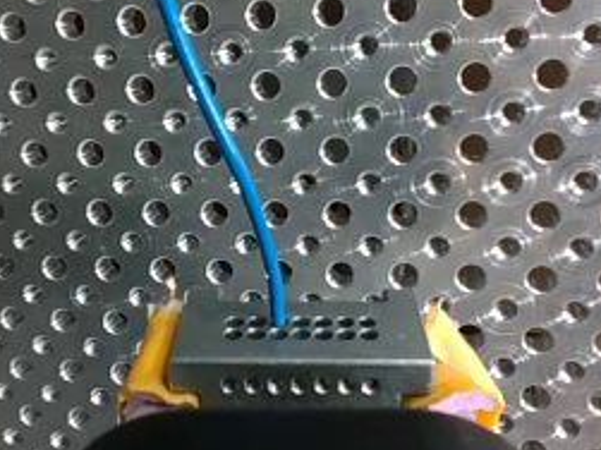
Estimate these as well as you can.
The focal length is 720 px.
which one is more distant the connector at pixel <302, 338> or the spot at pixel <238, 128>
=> The spot at pixel <238, 128> is the more distant one.
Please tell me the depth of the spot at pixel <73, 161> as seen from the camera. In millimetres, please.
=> Estimated at 235 mm.
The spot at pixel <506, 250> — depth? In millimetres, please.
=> Somewhere near 218 mm.
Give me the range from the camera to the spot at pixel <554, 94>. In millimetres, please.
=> Approximately 201 mm.
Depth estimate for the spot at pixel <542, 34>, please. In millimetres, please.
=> About 196 mm from the camera.
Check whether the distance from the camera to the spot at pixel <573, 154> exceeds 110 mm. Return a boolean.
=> true
